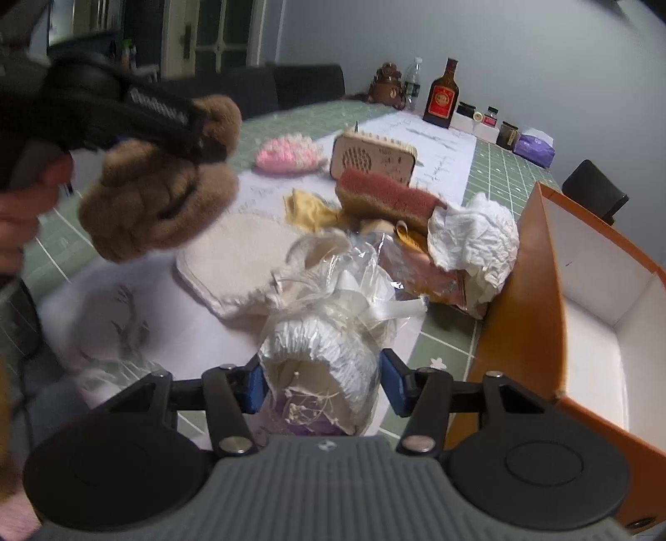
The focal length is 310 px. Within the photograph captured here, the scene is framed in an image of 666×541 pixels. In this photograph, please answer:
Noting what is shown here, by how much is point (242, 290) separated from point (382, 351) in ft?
0.524

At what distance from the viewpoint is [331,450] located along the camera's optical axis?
2.13 inches

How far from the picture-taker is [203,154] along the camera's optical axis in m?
0.167

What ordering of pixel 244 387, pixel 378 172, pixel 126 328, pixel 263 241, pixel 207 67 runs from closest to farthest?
1. pixel 244 387
2. pixel 126 328
3. pixel 263 241
4. pixel 378 172
5. pixel 207 67

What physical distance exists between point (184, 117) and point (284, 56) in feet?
4.621

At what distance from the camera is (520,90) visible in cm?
82.1

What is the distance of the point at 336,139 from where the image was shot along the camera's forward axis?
39.8 centimetres

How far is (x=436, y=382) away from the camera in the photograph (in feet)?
0.283

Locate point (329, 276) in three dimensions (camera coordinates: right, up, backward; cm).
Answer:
(0.1, 0.2, -14.5)

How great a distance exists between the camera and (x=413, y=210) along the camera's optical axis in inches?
10.81

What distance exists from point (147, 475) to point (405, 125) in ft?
3.082

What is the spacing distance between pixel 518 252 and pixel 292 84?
794 mm

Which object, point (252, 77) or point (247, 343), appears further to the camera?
point (252, 77)

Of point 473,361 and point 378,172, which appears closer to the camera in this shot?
point 473,361

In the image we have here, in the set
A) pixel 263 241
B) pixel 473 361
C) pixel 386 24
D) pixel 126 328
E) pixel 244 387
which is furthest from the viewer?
pixel 386 24

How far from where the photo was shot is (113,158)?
0.459 ft

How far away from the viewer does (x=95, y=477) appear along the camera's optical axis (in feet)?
0.119

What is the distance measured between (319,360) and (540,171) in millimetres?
1063

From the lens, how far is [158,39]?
130.7cm

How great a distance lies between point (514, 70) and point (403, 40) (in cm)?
43.6

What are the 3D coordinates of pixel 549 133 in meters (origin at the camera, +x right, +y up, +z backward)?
(0.828, 0.548, -0.854)

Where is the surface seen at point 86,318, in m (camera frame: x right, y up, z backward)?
(-0.203, -0.032, -0.203)
